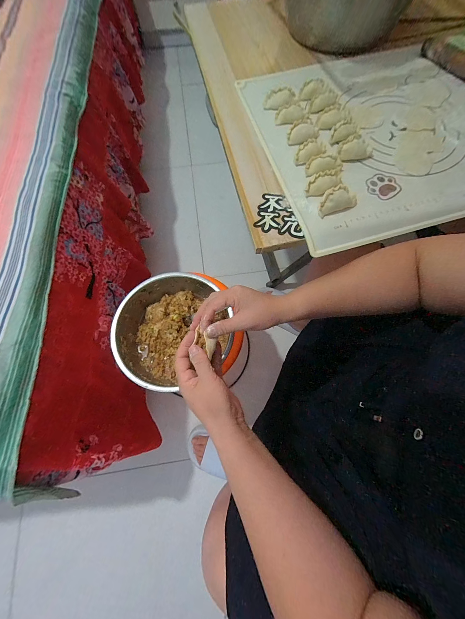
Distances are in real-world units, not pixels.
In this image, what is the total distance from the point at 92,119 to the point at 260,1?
517mm

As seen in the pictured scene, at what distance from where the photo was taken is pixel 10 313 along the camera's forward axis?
0.349 metres

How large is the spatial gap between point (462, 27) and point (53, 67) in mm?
919

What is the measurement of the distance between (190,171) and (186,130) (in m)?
0.321

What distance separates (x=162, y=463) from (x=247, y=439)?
56.7cm

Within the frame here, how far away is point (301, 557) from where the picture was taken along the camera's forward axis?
21.4cm

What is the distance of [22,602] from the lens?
590 mm

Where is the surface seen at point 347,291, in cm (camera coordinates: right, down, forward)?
(15.9, -2.4, 31.9)

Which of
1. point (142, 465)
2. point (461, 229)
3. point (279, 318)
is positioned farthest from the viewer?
point (142, 465)

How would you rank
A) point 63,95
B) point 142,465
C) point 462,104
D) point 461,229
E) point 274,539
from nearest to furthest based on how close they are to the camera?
1. point 274,539
2. point 461,229
3. point 462,104
4. point 63,95
5. point 142,465

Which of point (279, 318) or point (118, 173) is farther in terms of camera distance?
point (118, 173)

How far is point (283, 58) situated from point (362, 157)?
0.341 m

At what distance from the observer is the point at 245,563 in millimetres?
271

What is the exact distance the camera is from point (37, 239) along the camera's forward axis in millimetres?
404

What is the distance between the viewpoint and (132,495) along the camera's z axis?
66.2 cm

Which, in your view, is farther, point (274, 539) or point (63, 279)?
point (63, 279)

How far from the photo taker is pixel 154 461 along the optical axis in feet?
2.255

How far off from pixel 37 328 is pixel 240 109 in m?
0.510

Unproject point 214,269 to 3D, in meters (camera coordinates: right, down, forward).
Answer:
(-0.071, -0.156, 0.903)

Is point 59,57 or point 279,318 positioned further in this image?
point 59,57

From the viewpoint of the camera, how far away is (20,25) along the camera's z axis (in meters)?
0.581

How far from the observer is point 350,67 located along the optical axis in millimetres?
447

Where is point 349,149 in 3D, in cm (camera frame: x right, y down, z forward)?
(18.4, -25.2, 36.3)
